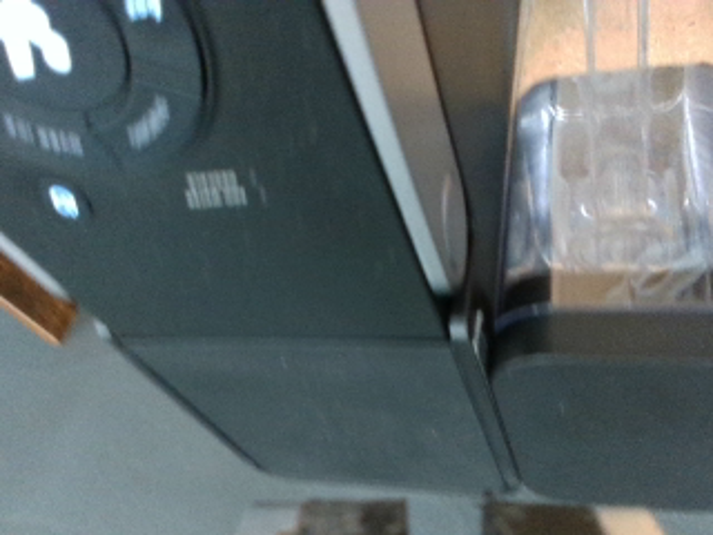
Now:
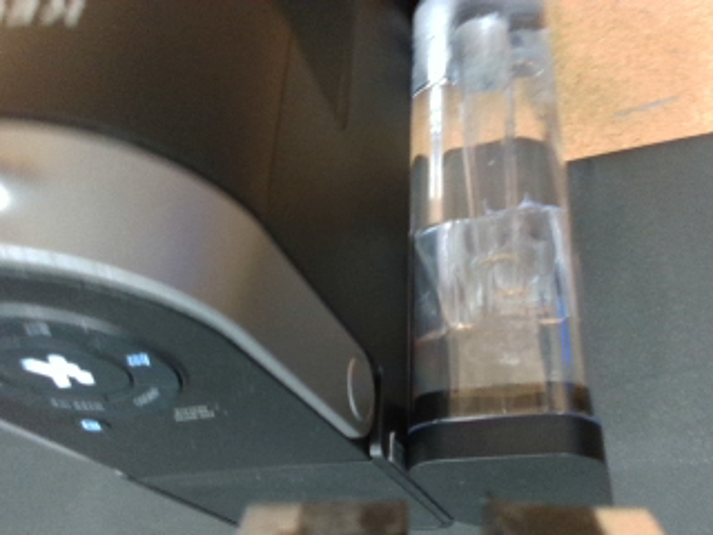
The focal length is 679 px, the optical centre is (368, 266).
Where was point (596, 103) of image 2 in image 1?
out of view
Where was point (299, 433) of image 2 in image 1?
[362, 263]
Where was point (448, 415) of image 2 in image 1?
[563, 304]
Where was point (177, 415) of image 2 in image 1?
[190, 192]
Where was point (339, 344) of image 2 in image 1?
[441, 137]
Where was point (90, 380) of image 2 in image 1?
[65, 60]
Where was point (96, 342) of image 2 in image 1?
out of view
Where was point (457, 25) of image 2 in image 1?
out of view
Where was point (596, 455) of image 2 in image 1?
out of view
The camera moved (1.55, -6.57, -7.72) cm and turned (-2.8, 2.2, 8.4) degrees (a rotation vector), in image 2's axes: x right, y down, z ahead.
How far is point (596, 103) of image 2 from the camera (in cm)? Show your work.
In image 1: out of view, so can't triangulate
Depth by eye ≈ 51.2 cm
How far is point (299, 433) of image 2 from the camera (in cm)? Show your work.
In image 1: (362, 263)
Lens distortion: small
With the camera's turn undone = (362, 263) rotated by (2.8, -2.2, -8.4) degrees = (333, 233)
Disparity in y = 233 − 433 = -200 px
Pixels from centre = 233 − 266 = -33 px
Depth = (focal length × move down − pixels from centre × move ahead) / disparity = (679 × (-6.57) − (-33) × (-7.72)) / (-200) = (-4461.03 − 254.76) / (-200) = -4715.79 / (-200) = 23.6 cm
